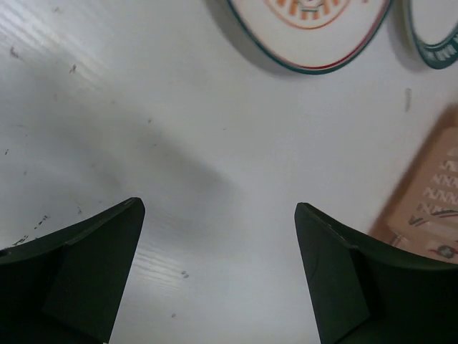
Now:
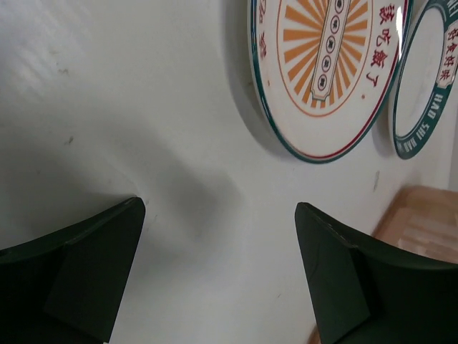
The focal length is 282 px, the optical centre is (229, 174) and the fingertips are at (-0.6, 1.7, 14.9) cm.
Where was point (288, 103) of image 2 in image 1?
[271, 18]
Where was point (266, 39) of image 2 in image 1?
out of view
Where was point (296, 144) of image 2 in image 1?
[291, 58]
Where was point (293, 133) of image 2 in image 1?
[285, 48]
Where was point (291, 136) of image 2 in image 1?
[283, 51]
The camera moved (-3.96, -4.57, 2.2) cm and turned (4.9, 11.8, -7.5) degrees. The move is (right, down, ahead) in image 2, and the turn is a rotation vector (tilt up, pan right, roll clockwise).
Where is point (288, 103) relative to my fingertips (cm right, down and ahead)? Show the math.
Same point in image 1: (271, 18)
Lens distortion: small
Without the rotation = (271, 18) rotated by (-4.9, -11.8, 7.5) degrees = (230, 53)
Shift in x = 230 - 288 = -58 px
Pixels from centre = 230 - 229 = 1 px
Depth = (focal length × move right - pixels from centre × move ahead) / shift = (282 × (-3.96) - 1 × 2.2) / (-58) = (-1116.72 - 2.2) / (-58) = -1118.92 / (-58) = 19.3 cm
Right of the camera = (x - centre x) × depth / focal length = (288 - 229) × 19.3 / 282 = 4.0 cm
Down from the camera = (y - centre y) × depth / focal length = (103 - 174) × 19.3 / 282 = -4.9 cm
Offset = (right, down, depth) - fingertips = (4.0, -4.9, 19.3) - (-0.6, 1.7, 14.9) = (4.6, -6.6, 4.4) cm
Between the fingers? no
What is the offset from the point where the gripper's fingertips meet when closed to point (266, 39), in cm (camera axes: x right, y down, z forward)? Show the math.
Same point in image 1: out of view, so can't triangulate
Estimated depth ≈ 16.4 cm
Right of the camera = (x - centre x) × depth / focal length = (266 - 229) × 16.4 / 282 = 2.2 cm
Down from the camera = (y - centre y) × depth / focal length = (39 - 174) × 16.4 / 282 = -7.9 cm
Offset = (right, down, depth) - fingertips = (2.2, -7.9, 16.4) - (-0.6, 1.7, 14.9) = (2.8, -9.6, 1.5) cm
Between the fingers? no
